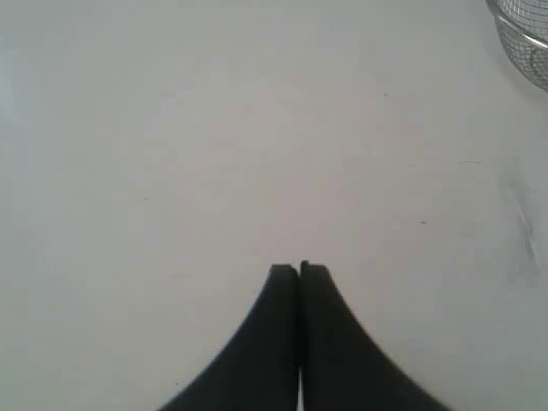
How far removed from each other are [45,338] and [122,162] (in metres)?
0.130

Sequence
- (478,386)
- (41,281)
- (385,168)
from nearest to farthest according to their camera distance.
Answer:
(478,386) < (41,281) < (385,168)

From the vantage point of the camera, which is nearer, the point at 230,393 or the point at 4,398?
the point at 230,393

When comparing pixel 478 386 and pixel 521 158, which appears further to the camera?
pixel 521 158

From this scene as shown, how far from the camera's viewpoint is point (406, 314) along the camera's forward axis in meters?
0.261

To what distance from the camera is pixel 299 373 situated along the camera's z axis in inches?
4.22

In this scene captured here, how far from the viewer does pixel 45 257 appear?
29.1 centimetres

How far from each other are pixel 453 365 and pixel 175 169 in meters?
0.204

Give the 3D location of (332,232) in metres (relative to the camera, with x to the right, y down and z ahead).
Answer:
(0.035, 0.016, 0.300)

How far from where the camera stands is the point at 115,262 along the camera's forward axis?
0.288 meters

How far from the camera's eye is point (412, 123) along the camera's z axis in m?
0.375

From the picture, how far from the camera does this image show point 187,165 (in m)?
0.345

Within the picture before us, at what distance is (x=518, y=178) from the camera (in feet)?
1.084

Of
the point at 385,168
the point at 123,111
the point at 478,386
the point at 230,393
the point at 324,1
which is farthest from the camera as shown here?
the point at 324,1

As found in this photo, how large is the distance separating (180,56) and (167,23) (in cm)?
7.1

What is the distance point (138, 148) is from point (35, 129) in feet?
0.265

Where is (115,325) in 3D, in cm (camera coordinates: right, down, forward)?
(-7.8, 5.9, 26.0)

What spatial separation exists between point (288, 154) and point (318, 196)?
46 mm

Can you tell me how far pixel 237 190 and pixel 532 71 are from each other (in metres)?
0.244

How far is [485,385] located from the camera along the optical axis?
235 millimetres

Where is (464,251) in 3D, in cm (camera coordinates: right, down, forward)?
(10.8, 2.6, 28.9)

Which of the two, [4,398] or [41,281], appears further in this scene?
[41,281]

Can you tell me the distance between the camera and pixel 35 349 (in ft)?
0.829
